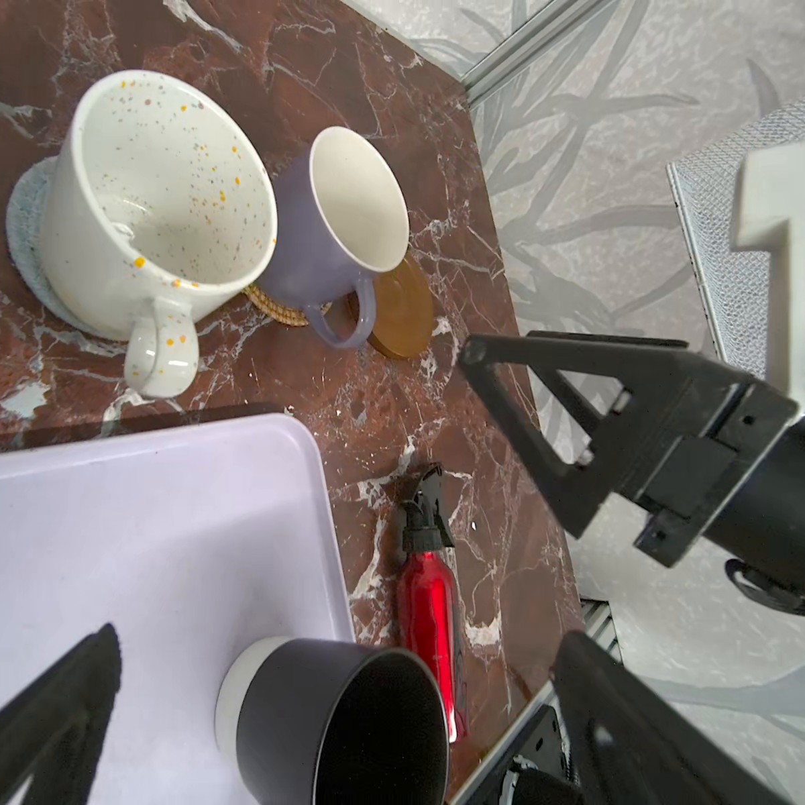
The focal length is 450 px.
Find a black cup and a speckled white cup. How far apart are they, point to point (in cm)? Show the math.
Black cup: pixel (375, 733), depth ≈ 25.1 cm
Speckled white cup: pixel (156, 239), depth ≈ 27.0 cm
Gap in the image plane ≈ 29.3 cm
Depth gap = 27.0 - 25.1 = 1.9 cm
Distance = √(gap in the image plane² + depth gap²) = √(29.3² + 1.9²) = 29.4 cm
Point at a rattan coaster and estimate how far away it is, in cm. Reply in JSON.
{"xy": [290, 316], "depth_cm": 34.3}
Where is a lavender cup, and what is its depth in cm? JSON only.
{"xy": [339, 199], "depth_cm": 33.2}
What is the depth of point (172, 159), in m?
0.234
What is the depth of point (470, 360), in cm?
19.0
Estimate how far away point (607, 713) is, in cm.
7.6
